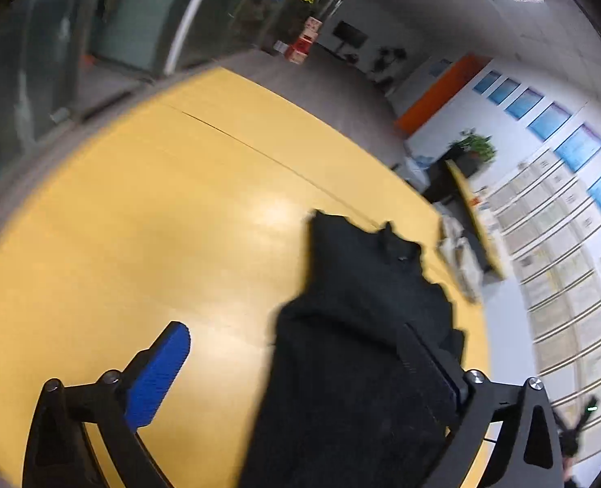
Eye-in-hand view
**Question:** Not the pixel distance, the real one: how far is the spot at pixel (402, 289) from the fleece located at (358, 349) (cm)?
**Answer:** Roughly 21.3 centimetres.

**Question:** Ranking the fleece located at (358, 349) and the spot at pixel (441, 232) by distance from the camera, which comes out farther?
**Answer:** It would be the spot at pixel (441, 232).

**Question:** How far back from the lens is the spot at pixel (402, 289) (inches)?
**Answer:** 22.7 inches or so.

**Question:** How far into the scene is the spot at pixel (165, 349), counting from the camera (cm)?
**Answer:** Approximately 8.5 centimetres.

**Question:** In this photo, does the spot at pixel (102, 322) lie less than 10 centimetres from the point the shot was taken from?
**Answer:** no

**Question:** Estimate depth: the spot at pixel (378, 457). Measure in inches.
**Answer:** The depth is 13.1 inches.

